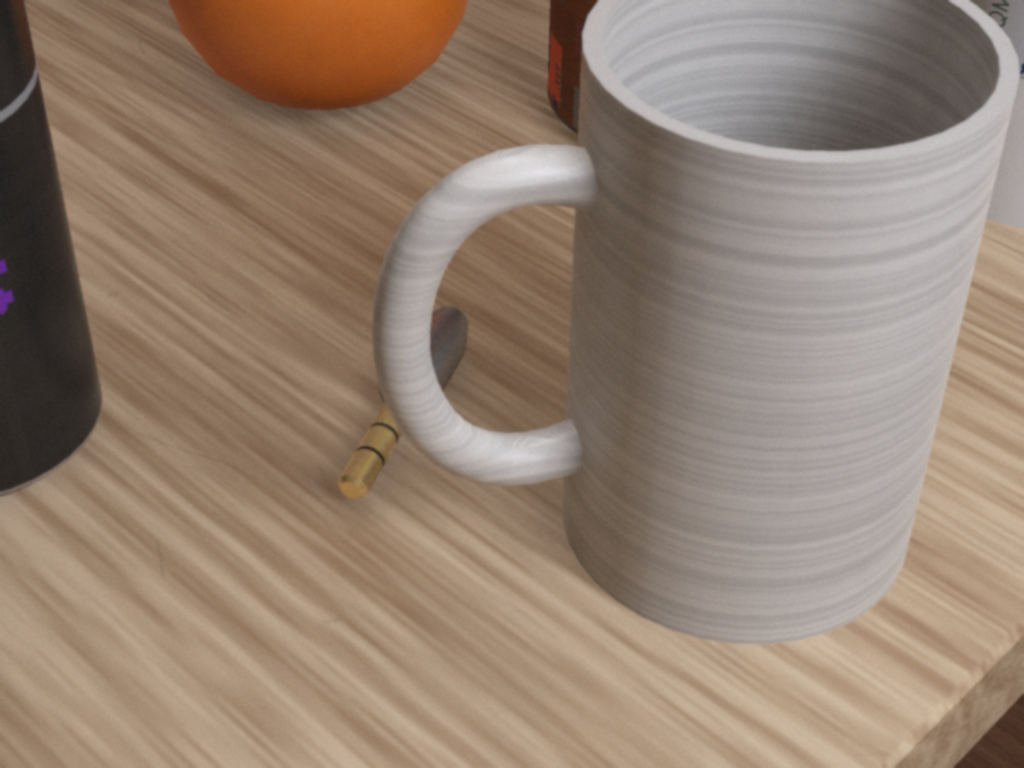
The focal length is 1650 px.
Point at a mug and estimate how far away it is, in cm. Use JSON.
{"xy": [735, 298], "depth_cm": 25.5}
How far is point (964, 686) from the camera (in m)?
0.299
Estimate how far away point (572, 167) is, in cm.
26.3
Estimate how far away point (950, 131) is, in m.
0.244
